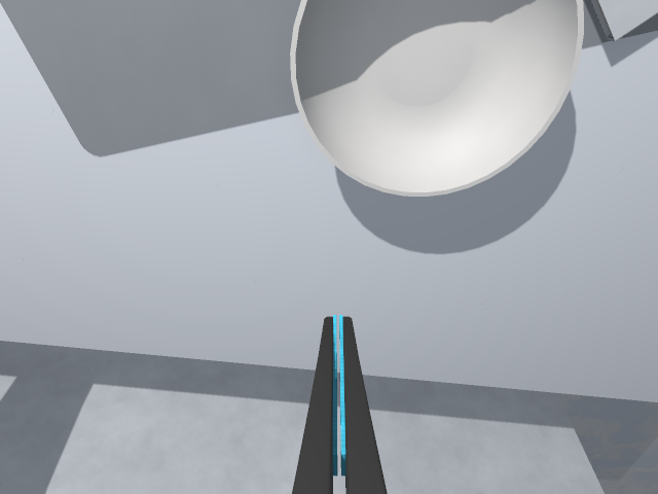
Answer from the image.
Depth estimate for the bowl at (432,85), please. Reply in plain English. Seen from the camera, the bowl at (432,85) lies at a depth of 28.1 cm.
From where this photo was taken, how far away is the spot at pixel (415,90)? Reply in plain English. The photo places the spot at pixel (415,90) at a depth of 28.3 cm.
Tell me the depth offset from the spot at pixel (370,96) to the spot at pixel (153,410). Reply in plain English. The distance from the camera to the spot at pixel (153,410) exceeds that to the spot at pixel (370,96) by 33.0 cm.
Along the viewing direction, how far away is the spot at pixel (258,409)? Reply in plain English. The camera's distance to the spot at pixel (258,409) comes out to 63.3 cm.
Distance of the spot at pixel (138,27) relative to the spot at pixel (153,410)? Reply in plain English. Straight-line distance, the spot at pixel (153,410) to the spot at pixel (138,27): 52.1 cm.
